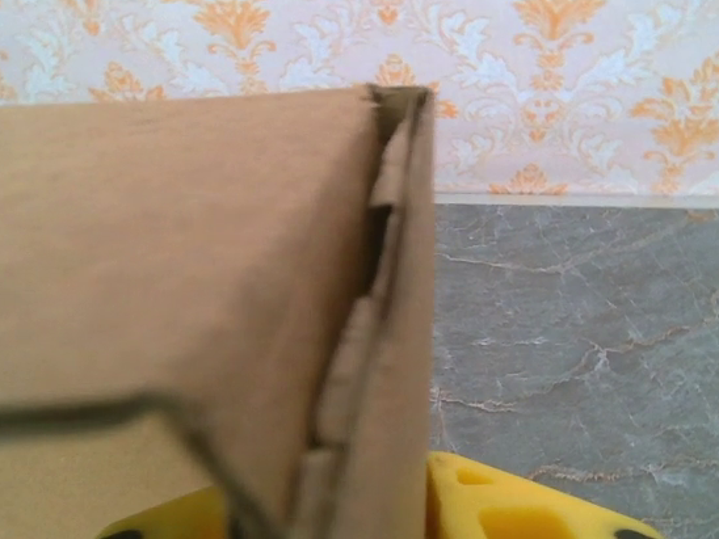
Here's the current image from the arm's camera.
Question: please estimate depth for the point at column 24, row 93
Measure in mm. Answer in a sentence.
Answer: The point at column 24, row 93 is at a depth of 286 mm.

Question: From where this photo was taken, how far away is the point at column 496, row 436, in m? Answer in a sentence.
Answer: The camera is separated from the point at column 496, row 436 by 0.185 m.

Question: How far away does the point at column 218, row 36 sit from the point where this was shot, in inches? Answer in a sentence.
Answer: Along the camera's viewing axis, the point at column 218, row 36 is 9.6 in out.

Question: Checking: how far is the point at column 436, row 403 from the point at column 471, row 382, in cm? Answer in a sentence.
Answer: The direct distance between the point at column 436, row 403 and the point at column 471, row 382 works out to 1.7 cm.

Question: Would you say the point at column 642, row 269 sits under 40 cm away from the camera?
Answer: yes

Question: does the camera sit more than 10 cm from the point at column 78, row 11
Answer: yes

